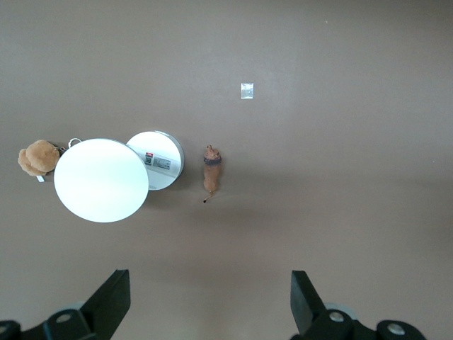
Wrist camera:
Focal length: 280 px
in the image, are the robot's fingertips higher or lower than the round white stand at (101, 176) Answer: In the image, the robot's fingertips appear lower than the round white stand at (101, 176).
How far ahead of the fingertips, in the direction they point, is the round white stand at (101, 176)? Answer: The round white stand at (101, 176): 20.0 centimeters.
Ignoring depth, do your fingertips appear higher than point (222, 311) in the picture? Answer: Yes.
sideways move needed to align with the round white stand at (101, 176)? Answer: Something like 15.8 centimeters to the left.
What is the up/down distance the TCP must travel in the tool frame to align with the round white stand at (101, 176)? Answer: Move 4.0 centimeters up.
